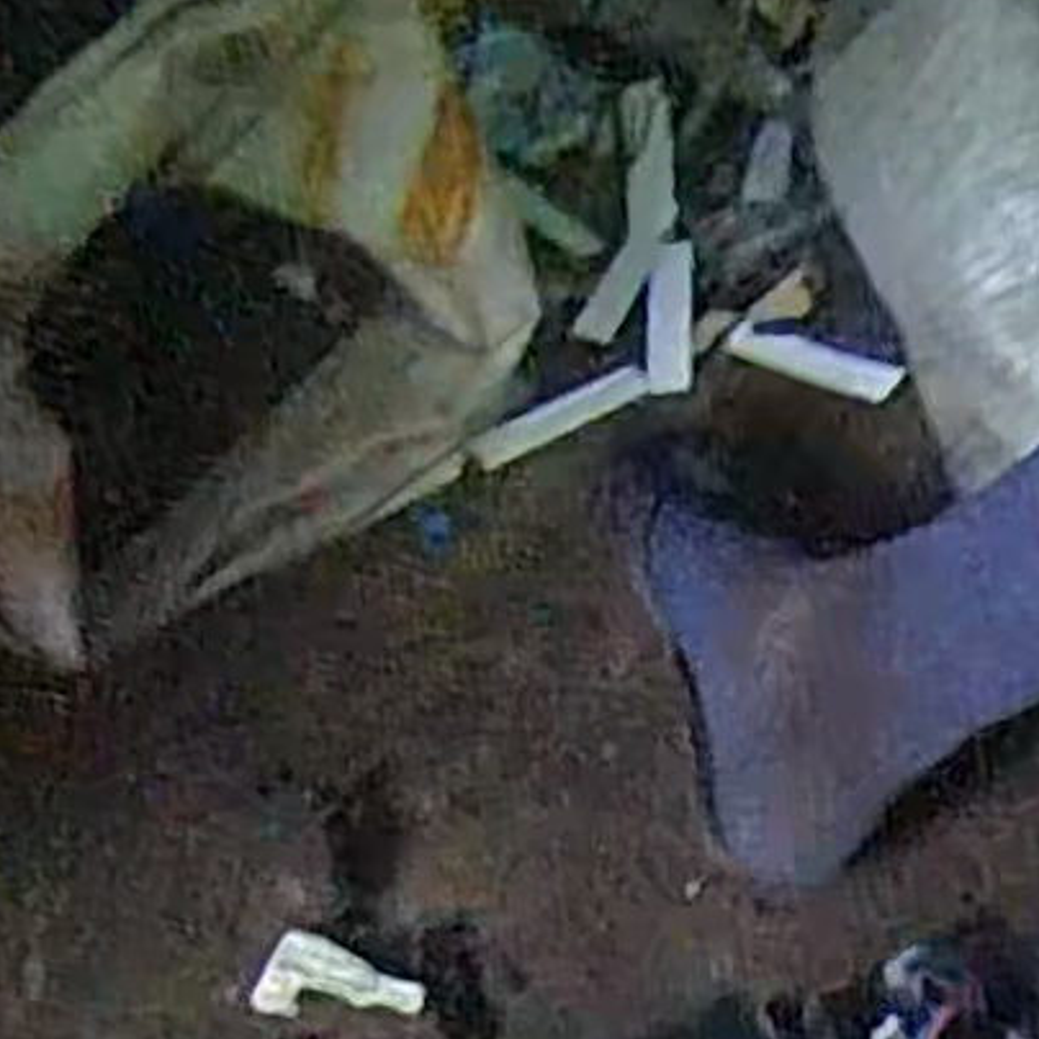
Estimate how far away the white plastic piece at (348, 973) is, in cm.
76.5
